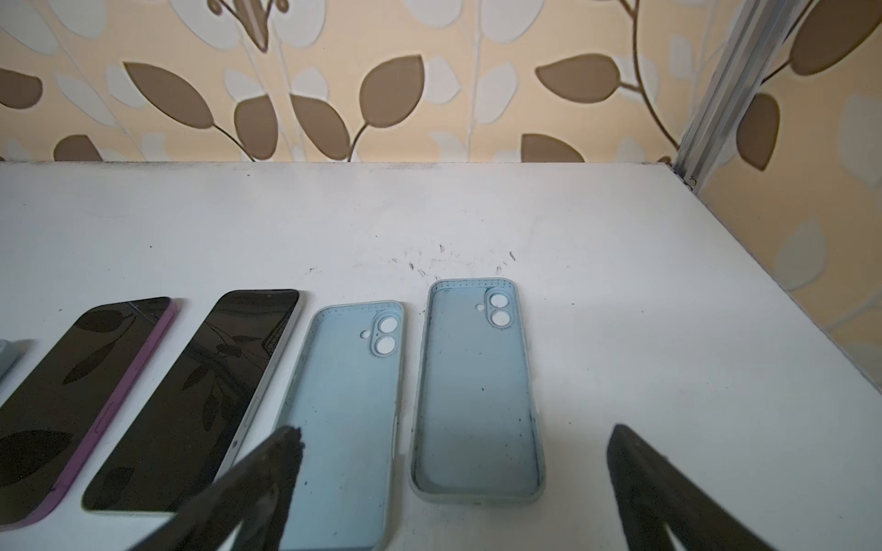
Q: depth of the grey-edged phone
A: 0.201 metres
Q: How wide does the end case measure?
A: 0.074 metres
Q: Could you tell me how long the end case is in the real world?
A: 0.153 metres
